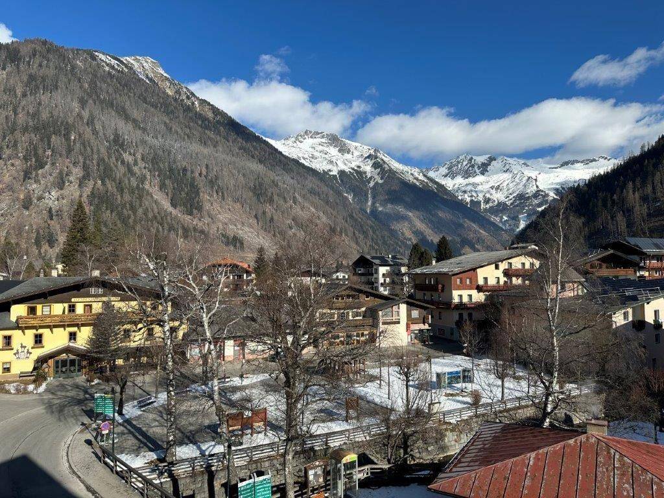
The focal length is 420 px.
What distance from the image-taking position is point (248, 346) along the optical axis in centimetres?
4019

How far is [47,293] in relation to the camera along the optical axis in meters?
36.7

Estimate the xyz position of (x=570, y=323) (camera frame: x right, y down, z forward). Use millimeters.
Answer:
(13963, 4350, 24500)

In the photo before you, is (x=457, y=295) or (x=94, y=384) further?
(x=457, y=295)

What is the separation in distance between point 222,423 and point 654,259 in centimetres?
8881

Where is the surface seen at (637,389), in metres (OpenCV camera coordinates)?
(19.70, 9.04, 26.94)

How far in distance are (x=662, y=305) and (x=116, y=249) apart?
253 feet

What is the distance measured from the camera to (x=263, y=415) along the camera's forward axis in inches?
942

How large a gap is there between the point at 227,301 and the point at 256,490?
24361mm

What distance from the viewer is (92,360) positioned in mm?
36156

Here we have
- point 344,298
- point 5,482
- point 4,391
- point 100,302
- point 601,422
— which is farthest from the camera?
point 344,298

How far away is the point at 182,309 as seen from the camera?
26.8 m

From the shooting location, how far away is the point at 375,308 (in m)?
47.2

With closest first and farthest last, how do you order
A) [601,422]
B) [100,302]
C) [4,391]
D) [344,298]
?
1. [601,422]
2. [4,391]
3. [100,302]
4. [344,298]

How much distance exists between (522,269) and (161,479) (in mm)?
51451

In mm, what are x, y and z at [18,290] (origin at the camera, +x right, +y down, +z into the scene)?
(-27720, 3641, 36969)

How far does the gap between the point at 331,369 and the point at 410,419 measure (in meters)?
9.13

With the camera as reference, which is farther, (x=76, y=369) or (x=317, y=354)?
(x=76, y=369)

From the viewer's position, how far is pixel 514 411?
27.5 metres

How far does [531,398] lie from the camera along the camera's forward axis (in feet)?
89.6

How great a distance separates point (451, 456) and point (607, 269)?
61.4m

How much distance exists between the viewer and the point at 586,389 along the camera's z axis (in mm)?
30625
